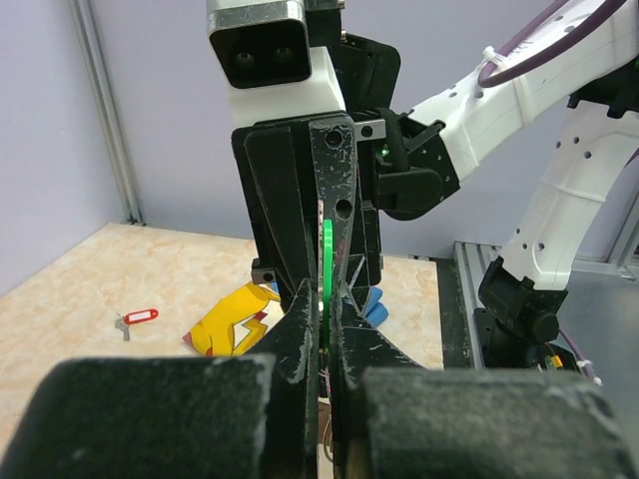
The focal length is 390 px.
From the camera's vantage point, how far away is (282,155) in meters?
0.180

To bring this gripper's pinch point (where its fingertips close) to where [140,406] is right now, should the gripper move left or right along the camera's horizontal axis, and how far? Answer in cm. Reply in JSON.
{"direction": "left", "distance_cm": 1.6}

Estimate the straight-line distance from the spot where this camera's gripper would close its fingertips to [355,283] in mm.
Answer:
63

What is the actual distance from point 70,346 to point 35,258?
0.249 m

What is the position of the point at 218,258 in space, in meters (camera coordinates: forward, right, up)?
(0.742, -0.202, -0.036)

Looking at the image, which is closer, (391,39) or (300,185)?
(300,185)

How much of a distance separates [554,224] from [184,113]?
68.7 cm

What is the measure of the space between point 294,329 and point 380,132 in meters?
0.131

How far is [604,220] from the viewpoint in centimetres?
70.6

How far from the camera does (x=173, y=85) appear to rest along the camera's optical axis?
75.5cm

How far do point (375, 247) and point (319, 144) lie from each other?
0.069 meters

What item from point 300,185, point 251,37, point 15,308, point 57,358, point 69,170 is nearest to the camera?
point 251,37

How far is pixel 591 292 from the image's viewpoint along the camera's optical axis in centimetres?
66.1

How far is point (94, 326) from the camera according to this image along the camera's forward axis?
22.81 inches

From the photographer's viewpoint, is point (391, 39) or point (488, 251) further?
point (488, 251)

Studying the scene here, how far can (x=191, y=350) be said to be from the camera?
1.778 feet

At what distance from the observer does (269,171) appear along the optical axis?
0.180 metres

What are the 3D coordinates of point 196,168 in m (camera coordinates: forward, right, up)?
(0.835, -0.275, 0.154)

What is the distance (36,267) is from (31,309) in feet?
0.398

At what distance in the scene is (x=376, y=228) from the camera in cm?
21.5

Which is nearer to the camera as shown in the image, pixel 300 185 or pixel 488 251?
pixel 300 185

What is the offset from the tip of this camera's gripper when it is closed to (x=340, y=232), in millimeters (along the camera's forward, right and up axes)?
(27, 6, 23)

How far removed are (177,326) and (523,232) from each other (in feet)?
1.597

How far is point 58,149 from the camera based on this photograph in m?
0.712

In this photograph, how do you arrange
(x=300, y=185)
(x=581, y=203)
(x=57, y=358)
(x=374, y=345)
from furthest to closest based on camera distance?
(x=57, y=358) > (x=581, y=203) > (x=300, y=185) > (x=374, y=345)

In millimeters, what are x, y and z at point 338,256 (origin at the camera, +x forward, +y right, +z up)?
(174, 6, -8)

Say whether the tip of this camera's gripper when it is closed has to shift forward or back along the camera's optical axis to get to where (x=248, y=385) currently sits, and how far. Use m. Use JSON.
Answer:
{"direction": "back", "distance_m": 0.116}
